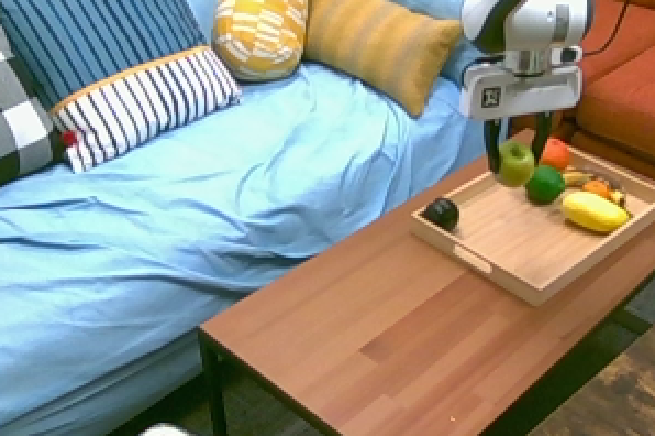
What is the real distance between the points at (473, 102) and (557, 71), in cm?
14.1
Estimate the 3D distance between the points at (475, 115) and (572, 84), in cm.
16.9
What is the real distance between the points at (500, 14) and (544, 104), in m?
0.272
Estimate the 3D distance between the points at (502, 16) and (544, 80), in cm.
24.4
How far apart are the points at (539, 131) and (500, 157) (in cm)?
7.8
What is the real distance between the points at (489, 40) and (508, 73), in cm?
15.9
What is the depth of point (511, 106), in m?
1.336
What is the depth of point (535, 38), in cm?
117.3
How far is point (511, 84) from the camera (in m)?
1.322
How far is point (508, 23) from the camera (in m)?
1.138
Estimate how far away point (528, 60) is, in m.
1.285
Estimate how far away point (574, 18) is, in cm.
116.9
